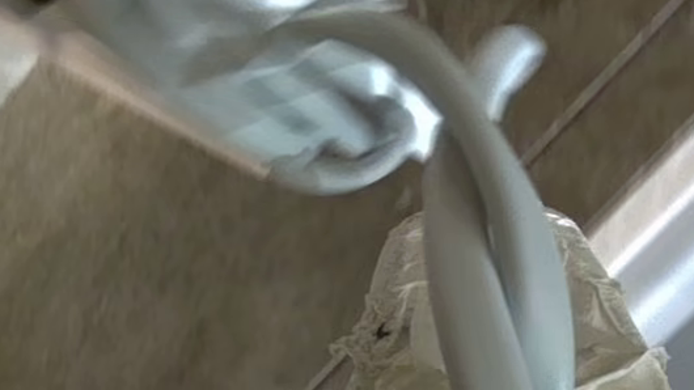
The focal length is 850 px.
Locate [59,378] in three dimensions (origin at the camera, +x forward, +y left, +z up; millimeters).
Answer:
(660, 220, -143)

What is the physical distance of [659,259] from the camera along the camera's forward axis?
439 mm

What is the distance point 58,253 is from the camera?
72.6cm

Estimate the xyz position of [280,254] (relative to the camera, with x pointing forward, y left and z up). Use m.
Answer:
(0.564, 0.043, -0.040)

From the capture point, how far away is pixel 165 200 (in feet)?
2.158

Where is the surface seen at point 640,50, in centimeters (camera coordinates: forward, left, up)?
(44.5, -15.6, 7.7)

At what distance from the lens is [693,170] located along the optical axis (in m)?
0.422

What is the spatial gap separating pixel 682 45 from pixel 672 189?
75 mm

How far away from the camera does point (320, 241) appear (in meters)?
0.547

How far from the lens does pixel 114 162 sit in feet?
2.356

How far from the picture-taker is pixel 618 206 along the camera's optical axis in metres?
0.424

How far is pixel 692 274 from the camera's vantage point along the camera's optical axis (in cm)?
44.6

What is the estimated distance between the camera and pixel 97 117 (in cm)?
75.7
